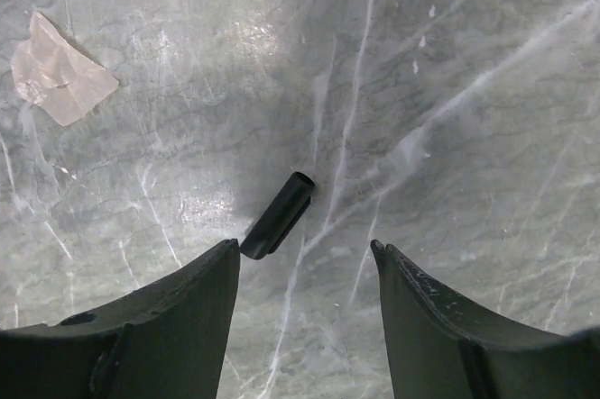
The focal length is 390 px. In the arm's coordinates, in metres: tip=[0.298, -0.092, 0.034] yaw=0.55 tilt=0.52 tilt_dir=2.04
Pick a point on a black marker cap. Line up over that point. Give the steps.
Black marker cap: at (278, 215)
Where the gripper would land: (308, 223)
Gap right in the picture ≈ -0.012 m
Gap up in the picture ≈ 0.006 m
Picture right, in the arm's axes = (cos(yaw), sin(yaw)) = (cos(0.55), sin(0.55)) = (0.853, 0.523)
Picture up, in the arm's axes = (-sin(yaw), cos(yaw)) = (-0.523, 0.853)
Move = gap right · picture right + gap up · picture up = -0.012 · (0.853, 0.523) + 0.006 · (-0.523, 0.853) = (-0.013, -0.001) m
Target = tip + move = (0.298, -0.092) + (-0.013, -0.001) = (0.285, -0.093) m
Length of the move = √((-0.013)² + (-0.001)²) = 0.013 m
Lined up to begin with (within 0.02 m)? 0.013 < 0.02, so yes
